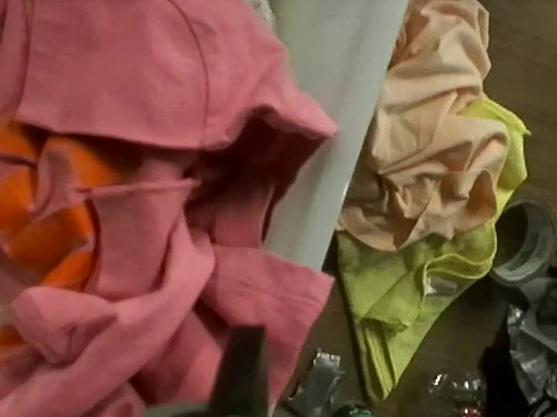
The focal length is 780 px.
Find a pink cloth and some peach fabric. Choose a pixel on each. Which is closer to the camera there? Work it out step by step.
Pink cloth: pixel (132, 66), depth: about 32.7 cm
Peach fabric: pixel (434, 153), depth: about 66.7 cm
Compare the depths: 32.7 < 66.7
Closer: pink cloth
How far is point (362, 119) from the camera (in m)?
0.330
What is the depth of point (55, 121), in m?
0.326
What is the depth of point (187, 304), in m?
0.311
